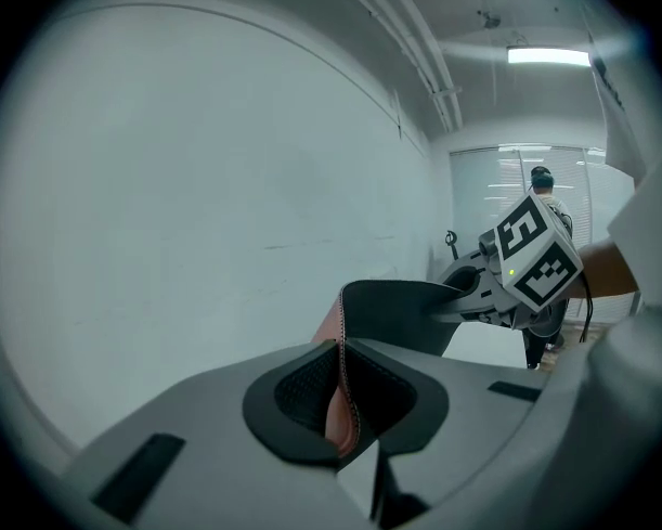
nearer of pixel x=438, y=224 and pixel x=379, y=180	pixel x=379, y=180
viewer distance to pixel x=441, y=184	2.19 m
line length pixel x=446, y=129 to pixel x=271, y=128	3.02 m
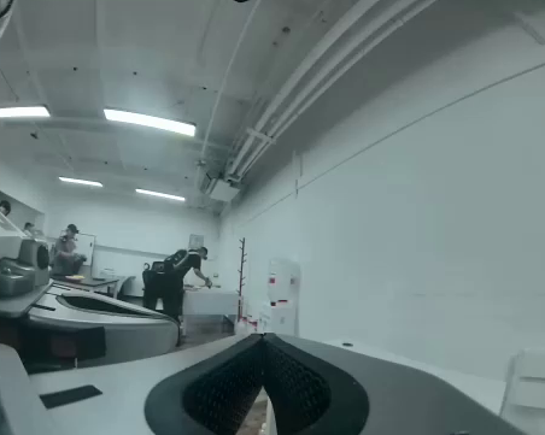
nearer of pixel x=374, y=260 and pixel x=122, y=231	pixel x=374, y=260
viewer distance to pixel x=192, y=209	5.25 m
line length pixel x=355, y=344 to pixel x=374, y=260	0.58 m
